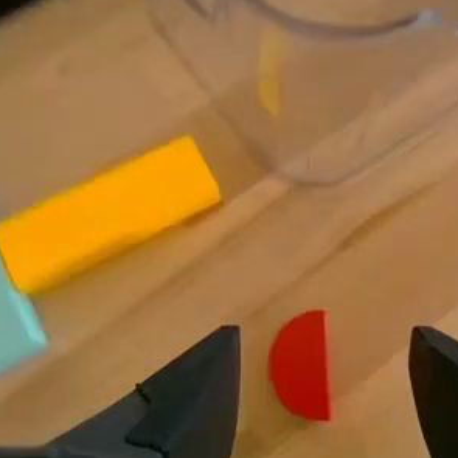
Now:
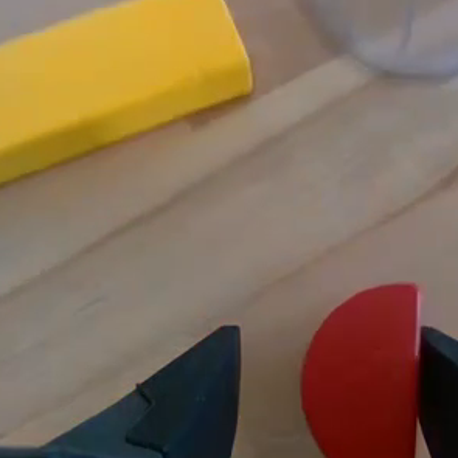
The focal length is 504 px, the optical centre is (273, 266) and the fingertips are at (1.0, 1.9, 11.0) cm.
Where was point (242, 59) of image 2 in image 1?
[214, 189]
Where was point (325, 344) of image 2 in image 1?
[275, 352]
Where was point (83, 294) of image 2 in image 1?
[129, 339]
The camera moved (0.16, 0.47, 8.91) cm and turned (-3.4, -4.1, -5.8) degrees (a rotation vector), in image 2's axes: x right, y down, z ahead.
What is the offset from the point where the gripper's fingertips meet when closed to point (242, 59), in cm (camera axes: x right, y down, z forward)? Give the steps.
In image 1: (214, 189)
Lens distortion: small
Without the rotation = (214, 189) rotated by (3.4, 4.1, 5.8) degrees = (259, 155)
Shift in y = 155 − 59 = 96 px
Pixels from centre = 155 − 266 = -111 px
Depth = (focal length × move down − pixels from centre × move ahead) / shift = (504 × 0.47 − (-111) × 8.91) / 96 = (236.88 − (-989.01)) / 96 = 1225.89 / 96 = 12.8 cm
Right of the camera = (x − centre x) × depth / focal length = (242 − 273) × 12.8 / 504 = -0.8 cm
Down from the camera = (y − centre y) × depth / focal length = (59 − 266) × 12.8 / 504 = -5.3 cm
Offset = (right, down, depth) − fingertips = (-0.8, -5.3, 12.8) − (1.0, 1.9, 11.0) = (-1.8, -7.2, 1.8) cm
Would closing now pinch that exact spot? no
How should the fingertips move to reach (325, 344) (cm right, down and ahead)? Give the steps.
In image 1: (275, 352)
Lens distortion: small
Without the rotation = (275, 352) rotated by (3.4, 4.1, 5.8) degrees = (304, 323)
Shift in x = 304 − 325 = -21 px
Pixels from centre = 304 − 273 = 31 px
Depth = (focal length × move right − pixels from centre × move ahead) / shift = (504 × 0.16 − 31 × 8.91) / (-21) = (80.64 − 276.21) / (-21) = -195.57 / (-21) = 9.3 cm
Right of the camera = (x − centre x) × depth / focal length = (325 − 273) × 9.3 / 504 = 1.0 cm
Down from the camera = (y − centre y) × depth / focal length = (344 − 266) × 9.3 / 504 = 1.4 cm
Offset = (right, down, depth) − fingertips = (1.0, 1.4, 9.3) − (1.0, 1.9, 11.0) = (0.0, -0.5, -1.7) cm
Would closing now pinch that exact spot? maybe
